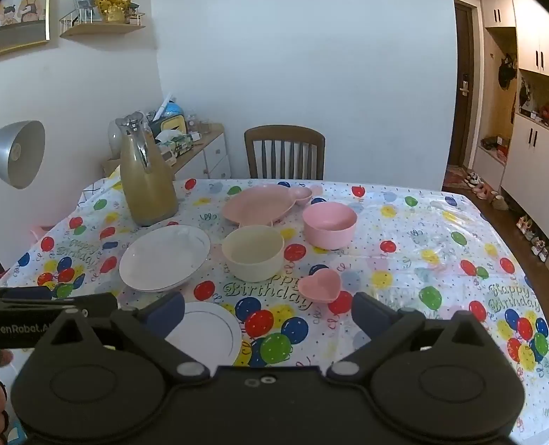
In this photo, of the spot at 337,101 and the spot at 164,276, the one closer to the camera is the spot at 164,276.
Of the spot at 331,28 and the spot at 106,226, the more remote from the camera is the spot at 331,28.
The depth of the spot at 293,65 is 116.8 cm.
From the viewpoint of this photo, the spot at 254,137 is 138.5 cm away.
The spot at 141,344 appears at a camera distance of 5.8 cm.
In the real scene, the spot at 293,65 and the spot at 337,101 are separated by 29.1 cm, point to point.
